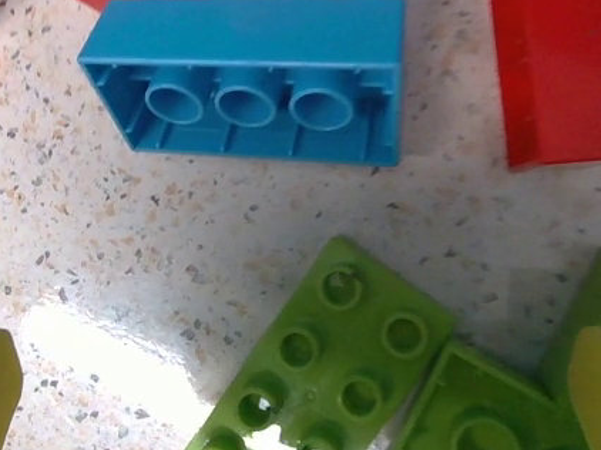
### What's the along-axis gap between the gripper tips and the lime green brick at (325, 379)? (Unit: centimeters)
About 1.8cm.

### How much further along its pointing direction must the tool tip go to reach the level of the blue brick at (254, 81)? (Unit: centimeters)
About 3.7cm.

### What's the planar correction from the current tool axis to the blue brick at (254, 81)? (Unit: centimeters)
Left 0.7cm and up 3.5cm.

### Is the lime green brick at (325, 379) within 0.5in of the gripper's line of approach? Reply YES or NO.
NO.

